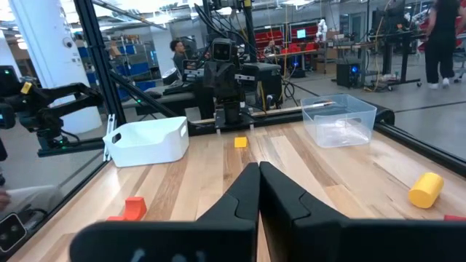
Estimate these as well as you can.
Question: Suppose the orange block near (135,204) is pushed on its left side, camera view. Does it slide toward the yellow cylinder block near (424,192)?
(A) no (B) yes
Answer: B

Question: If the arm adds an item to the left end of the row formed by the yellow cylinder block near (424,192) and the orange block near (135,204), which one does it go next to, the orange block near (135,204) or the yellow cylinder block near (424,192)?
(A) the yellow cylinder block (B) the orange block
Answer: B

